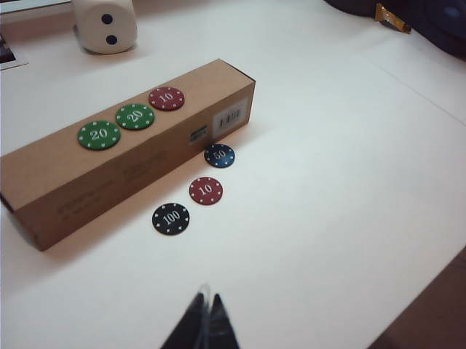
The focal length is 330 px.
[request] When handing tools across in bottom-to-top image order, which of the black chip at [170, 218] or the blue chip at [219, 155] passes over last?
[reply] the blue chip
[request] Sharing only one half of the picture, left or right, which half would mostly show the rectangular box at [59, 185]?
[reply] left
